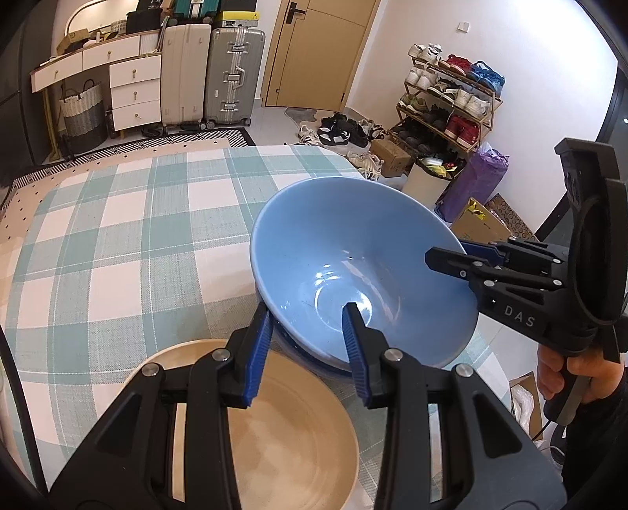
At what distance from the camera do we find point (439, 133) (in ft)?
4.503

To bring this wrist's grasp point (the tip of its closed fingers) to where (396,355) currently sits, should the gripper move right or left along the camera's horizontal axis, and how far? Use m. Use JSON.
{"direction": "right", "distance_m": 0.031}

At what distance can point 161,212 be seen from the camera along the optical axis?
327 millimetres

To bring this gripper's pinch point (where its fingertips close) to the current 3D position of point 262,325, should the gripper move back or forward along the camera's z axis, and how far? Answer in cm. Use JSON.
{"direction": "back", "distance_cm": 3.2}

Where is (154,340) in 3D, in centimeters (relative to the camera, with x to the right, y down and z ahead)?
(-16.8, 10.5, 20.7)

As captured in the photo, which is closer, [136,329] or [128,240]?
[136,329]

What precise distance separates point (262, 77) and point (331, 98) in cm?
85.0

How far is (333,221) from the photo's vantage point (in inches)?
8.95

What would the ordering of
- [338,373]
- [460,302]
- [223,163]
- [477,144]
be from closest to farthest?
[338,373] → [460,302] → [223,163] → [477,144]

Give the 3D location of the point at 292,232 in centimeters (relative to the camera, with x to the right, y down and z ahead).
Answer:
(-1.3, -1.0, 20.0)

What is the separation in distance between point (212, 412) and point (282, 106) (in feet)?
8.729

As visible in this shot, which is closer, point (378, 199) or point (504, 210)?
point (378, 199)

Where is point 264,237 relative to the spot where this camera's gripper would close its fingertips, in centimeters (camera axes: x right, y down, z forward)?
(-3.0, -4.0, 3.4)

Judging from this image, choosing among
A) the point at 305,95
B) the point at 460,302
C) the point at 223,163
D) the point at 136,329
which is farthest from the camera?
the point at 305,95

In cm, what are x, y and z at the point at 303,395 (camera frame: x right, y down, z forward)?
(-0.4, 14.0, 19.2)

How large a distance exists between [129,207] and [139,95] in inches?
58.88

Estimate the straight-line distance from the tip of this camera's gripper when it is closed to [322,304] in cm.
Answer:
7.6

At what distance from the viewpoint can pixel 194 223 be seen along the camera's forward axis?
330 millimetres

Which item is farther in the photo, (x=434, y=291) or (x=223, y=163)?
(x=223, y=163)

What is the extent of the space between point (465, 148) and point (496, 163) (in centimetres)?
25.9

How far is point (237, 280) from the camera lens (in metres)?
0.289

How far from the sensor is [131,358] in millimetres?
183

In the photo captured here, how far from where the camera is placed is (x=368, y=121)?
83.02 inches

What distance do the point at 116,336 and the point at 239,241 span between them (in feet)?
0.700

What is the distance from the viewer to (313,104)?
2324 mm

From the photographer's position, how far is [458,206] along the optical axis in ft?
4.461

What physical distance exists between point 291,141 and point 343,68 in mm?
1316
